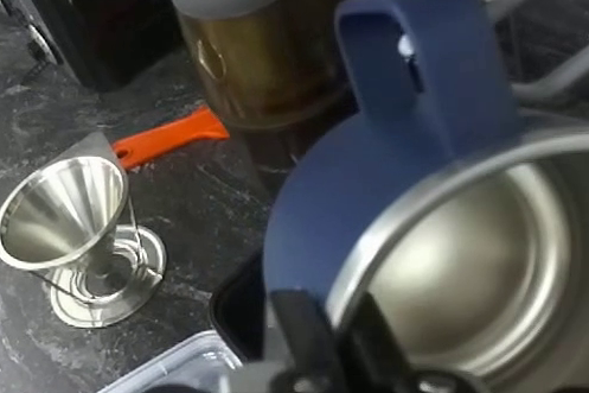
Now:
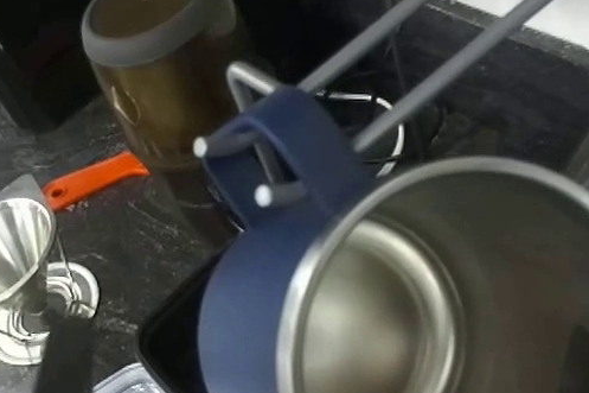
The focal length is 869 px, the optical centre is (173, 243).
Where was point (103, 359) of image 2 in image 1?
[171, 325]
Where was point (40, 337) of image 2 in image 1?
[105, 300]
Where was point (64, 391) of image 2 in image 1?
on the gripper
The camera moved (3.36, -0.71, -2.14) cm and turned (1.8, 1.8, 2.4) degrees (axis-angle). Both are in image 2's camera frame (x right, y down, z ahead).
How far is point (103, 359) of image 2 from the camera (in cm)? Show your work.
In image 1: (171, 325)
Lens distortion: small
Corrected for the turn = (171, 325) rotated by (-1.8, -1.8, -2.4) degrees = (148, 353)
Disparity in x = 148 - 103 = 45 px
Pixels from centre = 148 - 173 = -25 px
Depth = (focal length * move right - pixels from centre * move ahead) / disparity = (869 * 3.36 - (-25) * (-2.14)) / 45 = (2919.84 - 53.5) / 45 = 2866.34 / 45 = 63.7 cm
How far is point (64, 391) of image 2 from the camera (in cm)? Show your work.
In image 1: it moves with the camera, so can't triangulate
Depth ≈ 12.8 cm
